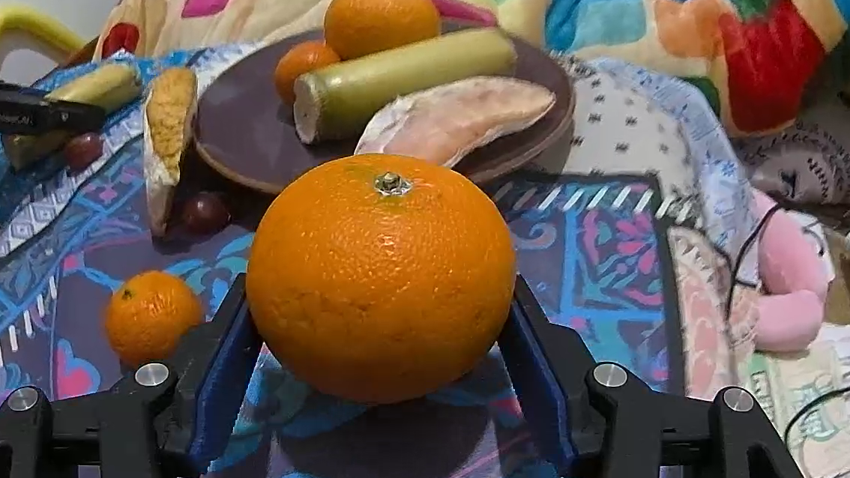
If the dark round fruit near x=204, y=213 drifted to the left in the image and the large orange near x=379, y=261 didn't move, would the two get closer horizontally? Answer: no
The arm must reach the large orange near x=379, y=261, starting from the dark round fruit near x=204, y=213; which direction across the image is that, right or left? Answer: right
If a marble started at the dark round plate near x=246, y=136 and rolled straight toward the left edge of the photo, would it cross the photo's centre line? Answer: no
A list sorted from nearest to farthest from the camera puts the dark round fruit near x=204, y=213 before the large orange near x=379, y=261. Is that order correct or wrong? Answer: wrong
